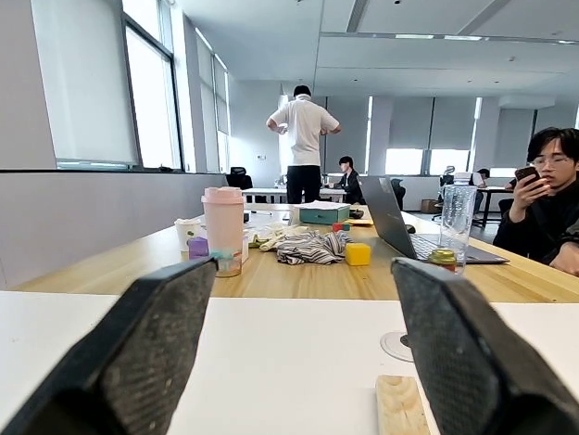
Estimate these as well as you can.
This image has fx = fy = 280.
Q1. Which one is closer to the lens, the spot at (411, 266) or the wooden desk located at (298, 274), in this image?
A1. the spot at (411, 266)

Q2. What's the length of the vector from the spot at (159, 423) to the wooden desk located at (298, 274)?
A2. 51.0 centimetres

Q3. I'd like to know which is nearer the camera: the spot at (332, 292) or the spot at (434, 285).
A3. the spot at (434, 285)

Q4. How far is the spot at (159, 423) from where the picture was taken?
A4. 6.1 centimetres

